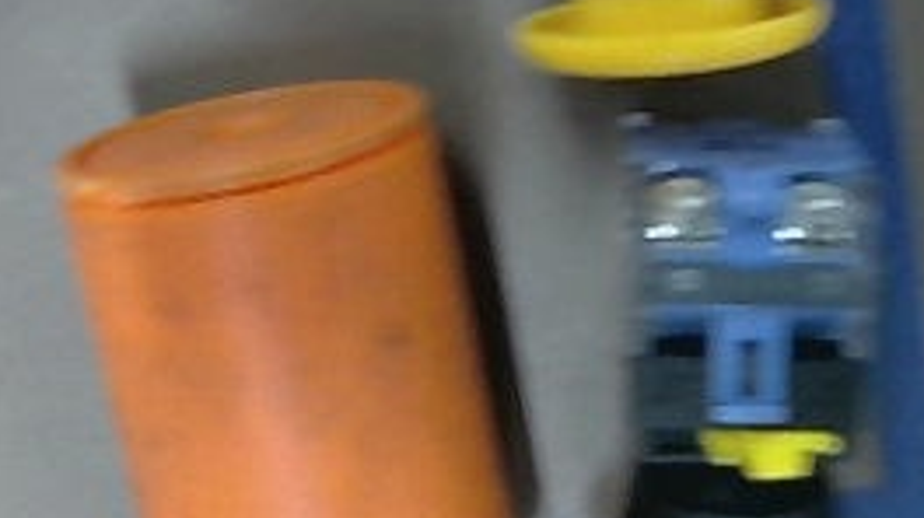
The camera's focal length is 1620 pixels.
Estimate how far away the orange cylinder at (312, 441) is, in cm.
19.7
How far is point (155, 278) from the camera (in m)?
0.187
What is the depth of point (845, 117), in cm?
23.0
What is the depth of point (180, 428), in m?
0.192
